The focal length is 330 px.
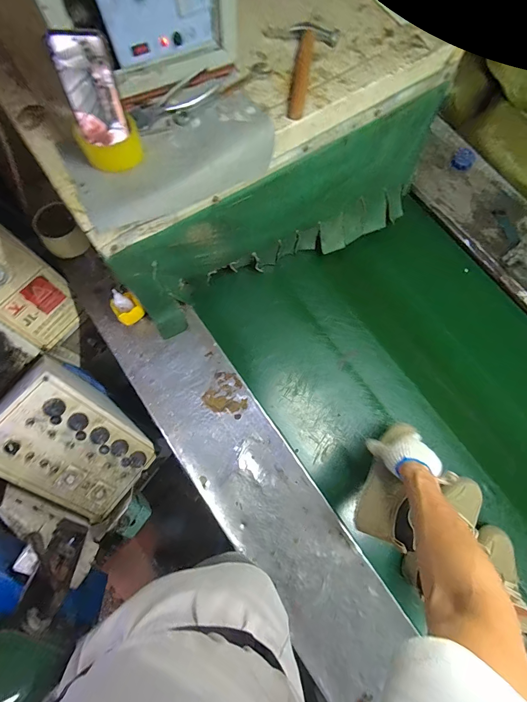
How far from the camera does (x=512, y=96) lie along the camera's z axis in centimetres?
150.9

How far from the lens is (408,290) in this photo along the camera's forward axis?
3.205ft

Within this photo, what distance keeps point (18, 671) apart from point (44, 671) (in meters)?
0.030

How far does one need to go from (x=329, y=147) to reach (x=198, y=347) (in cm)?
54.1

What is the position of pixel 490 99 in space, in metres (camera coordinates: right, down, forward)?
(1.084, -1.200, 1.580)

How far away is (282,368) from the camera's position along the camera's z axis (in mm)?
889

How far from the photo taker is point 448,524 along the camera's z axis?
429 millimetres

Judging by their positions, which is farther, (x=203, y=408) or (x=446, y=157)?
(x=446, y=157)

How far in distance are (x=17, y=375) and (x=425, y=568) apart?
0.966 meters

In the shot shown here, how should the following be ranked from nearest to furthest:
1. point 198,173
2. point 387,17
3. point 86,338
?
point 198,173 < point 387,17 < point 86,338

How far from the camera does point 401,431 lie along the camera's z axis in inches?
29.13

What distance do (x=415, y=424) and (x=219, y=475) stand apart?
510 millimetres

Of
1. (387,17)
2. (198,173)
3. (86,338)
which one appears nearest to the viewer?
(198,173)

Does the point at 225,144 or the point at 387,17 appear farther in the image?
the point at 387,17

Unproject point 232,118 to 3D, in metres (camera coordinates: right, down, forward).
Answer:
(-0.057, -0.420, 0.597)

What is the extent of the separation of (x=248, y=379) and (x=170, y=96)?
2.033ft

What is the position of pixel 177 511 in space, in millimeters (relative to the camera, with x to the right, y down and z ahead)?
(-356, 666, 1370)

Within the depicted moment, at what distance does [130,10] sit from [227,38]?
16.3cm

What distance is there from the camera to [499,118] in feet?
4.821

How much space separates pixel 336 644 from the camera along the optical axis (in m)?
0.678

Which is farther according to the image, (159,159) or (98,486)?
(98,486)

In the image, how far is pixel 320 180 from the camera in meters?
0.775

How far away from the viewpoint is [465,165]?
1.013 meters
